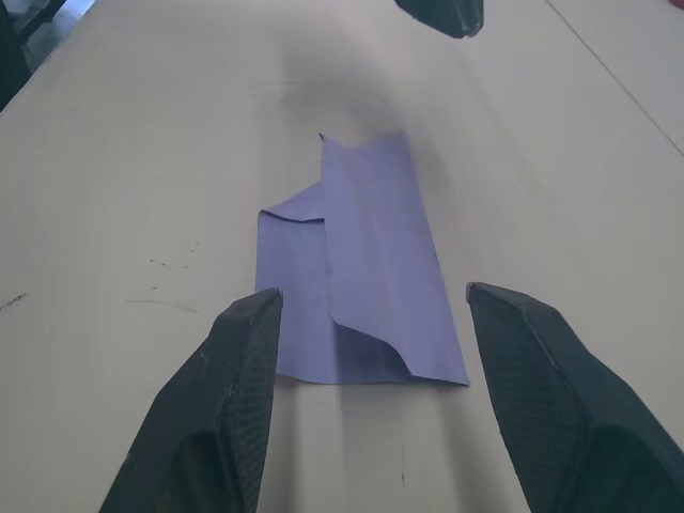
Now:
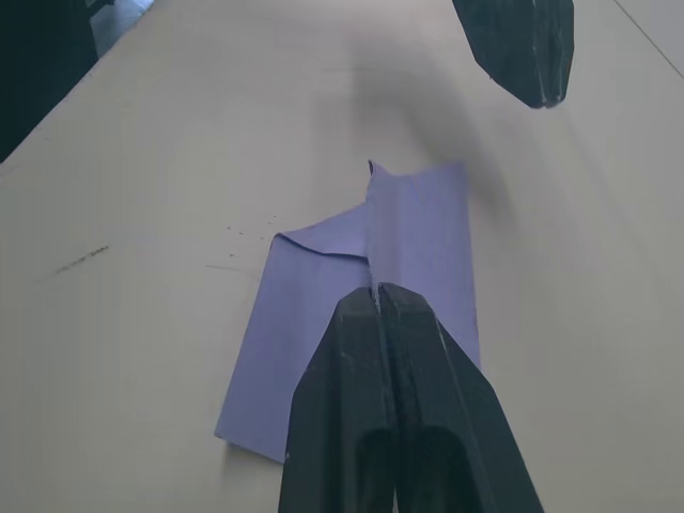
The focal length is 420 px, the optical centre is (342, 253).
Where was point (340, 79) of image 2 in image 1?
[266, 93]
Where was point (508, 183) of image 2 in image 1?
[433, 181]
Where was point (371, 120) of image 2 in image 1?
[298, 131]
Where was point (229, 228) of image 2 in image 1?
[157, 255]
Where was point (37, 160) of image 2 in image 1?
out of view
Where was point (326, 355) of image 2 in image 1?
on the gripper
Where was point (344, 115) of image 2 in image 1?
[271, 130]
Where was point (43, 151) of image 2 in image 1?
out of view
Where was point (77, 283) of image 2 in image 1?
out of view
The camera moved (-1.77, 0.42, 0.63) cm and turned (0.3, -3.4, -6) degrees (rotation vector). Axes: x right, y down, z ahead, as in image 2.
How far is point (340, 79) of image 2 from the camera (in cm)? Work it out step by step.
In image 1: (266, 93)
Lens distortion: small
Corrected for the turn = (266, 93) rotated by (-0.3, 3.4, 6) degrees = (308, 91)
Parallax in x = 308 - 340 = -32 px
Pixels from centre = 308 - 342 = -34 px
Depth = (focal length * move right - pixels from centre * move ahead) / parallax = (420 * (-1.77) - (-34) * 0.63) / (-32) = (-743.4 - (-21.42)) / (-32) = -721.98 / (-32) = 22.6 cm
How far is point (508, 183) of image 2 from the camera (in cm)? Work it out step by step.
In image 1: (433, 181)
Lens distortion: small
Corrected for the turn = (433, 181) rotated by (-0.3, 3.4, 6) degrees = (466, 194)
Parallax in x = 466 - 508 = -42 px
Pixels from centre = 466 - 342 = 124 px
Depth = (focal length * move right - pixels from centre * move ahead) / parallax = (420 * (-1.77) - 124 * 0.63) / (-42) = (-743.4 - 78.12) / (-42) = -821.52 / (-42) = 19.6 cm
